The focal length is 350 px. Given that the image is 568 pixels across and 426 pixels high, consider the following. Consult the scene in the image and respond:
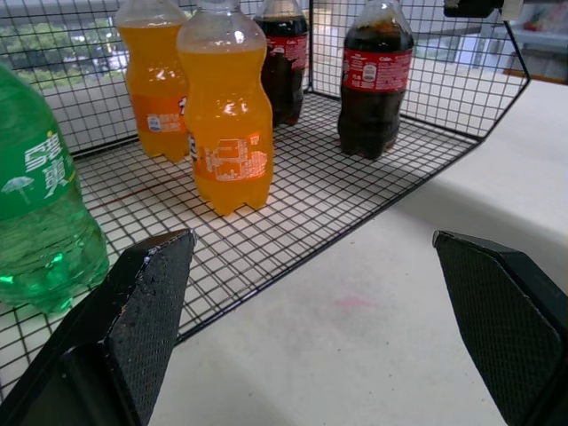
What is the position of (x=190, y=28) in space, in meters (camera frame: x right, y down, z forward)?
(-0.058, -0.116, 0.216)

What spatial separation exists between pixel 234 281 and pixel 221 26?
0.16 metres

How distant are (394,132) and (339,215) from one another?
0.421 ft

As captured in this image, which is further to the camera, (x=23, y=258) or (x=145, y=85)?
(x=145, y=85)

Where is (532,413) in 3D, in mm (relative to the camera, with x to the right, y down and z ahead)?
(45, 36, 63)

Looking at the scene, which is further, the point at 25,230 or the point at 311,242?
the point at 311,242

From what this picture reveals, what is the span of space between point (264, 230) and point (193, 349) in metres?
0.10

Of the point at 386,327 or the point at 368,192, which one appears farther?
the point at 368,192

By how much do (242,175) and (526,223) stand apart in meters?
0.22

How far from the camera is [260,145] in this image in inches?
9.57

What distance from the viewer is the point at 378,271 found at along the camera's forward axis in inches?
8.72

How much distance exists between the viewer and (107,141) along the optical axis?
1.234 feet

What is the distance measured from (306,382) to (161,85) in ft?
0.84

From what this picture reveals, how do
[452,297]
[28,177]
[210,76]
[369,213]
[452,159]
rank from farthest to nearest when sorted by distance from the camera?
[452,159], [369,213], [210,76], [28,177], [452,297]

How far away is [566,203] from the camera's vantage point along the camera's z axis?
0.28 metres

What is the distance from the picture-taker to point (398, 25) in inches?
11.76

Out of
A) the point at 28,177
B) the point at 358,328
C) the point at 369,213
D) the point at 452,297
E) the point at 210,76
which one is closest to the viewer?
the point at 452,297

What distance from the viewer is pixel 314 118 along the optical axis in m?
0.44

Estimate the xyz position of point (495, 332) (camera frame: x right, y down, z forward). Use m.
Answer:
(0.046, 0.025, 0.074)

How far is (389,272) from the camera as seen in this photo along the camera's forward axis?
0.22 metres

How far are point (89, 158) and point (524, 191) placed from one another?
40.8cm

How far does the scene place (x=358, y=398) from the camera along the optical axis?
157 millimetres

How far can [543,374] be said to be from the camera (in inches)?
2.39
